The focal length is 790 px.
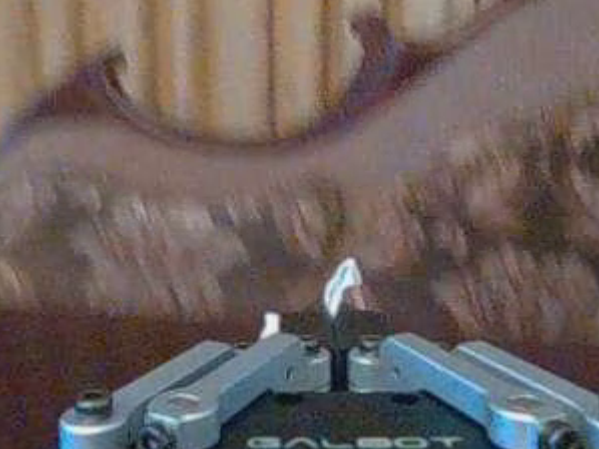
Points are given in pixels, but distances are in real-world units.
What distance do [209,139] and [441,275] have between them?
24.51 inches

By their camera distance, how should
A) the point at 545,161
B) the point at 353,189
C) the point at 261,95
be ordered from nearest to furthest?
the point at 545,161
the point at 353,189
the point at 261,95

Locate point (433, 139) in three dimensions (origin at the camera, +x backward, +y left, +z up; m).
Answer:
(-1.515, -0.260, 0.167)

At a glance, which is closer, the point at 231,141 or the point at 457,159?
the point at 457,159

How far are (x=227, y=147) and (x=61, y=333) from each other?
4.086 ft

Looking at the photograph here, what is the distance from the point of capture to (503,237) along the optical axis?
1303mm

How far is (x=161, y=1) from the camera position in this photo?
2137mm

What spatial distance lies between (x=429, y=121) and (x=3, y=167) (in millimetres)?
926

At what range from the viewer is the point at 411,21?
6.575 ft

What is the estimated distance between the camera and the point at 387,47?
1.571 metres

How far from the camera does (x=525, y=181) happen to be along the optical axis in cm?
130.3

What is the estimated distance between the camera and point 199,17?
2.124 meters

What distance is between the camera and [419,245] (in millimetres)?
1332

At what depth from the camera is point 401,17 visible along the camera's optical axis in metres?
2.011

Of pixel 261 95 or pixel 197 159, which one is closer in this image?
pixel 197 159

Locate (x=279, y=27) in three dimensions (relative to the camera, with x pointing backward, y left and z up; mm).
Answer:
(-2105, 54, 541)

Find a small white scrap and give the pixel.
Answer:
(343, 285)

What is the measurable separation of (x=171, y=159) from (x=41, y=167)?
265 millimetres
